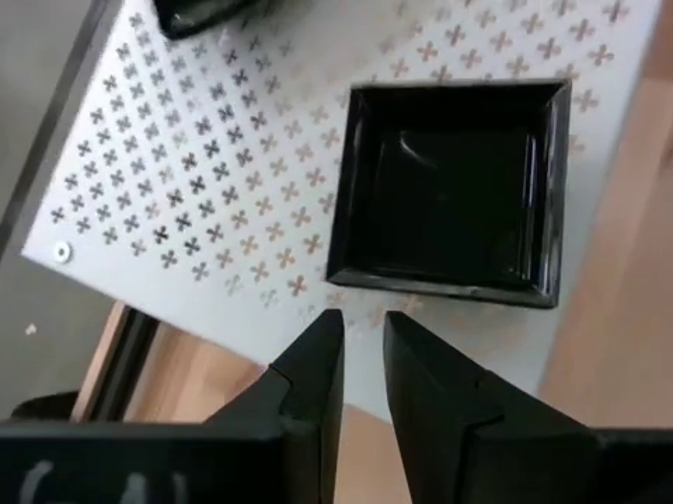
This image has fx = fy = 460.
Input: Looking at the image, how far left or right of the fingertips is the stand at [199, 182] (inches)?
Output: 2.5 in to the left
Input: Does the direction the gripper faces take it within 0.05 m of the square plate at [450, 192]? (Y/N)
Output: Y
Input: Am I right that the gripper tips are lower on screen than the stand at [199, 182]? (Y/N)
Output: Y
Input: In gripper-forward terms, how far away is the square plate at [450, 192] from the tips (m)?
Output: 0.045 m
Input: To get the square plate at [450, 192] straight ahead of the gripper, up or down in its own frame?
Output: up
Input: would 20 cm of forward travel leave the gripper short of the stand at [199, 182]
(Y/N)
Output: N
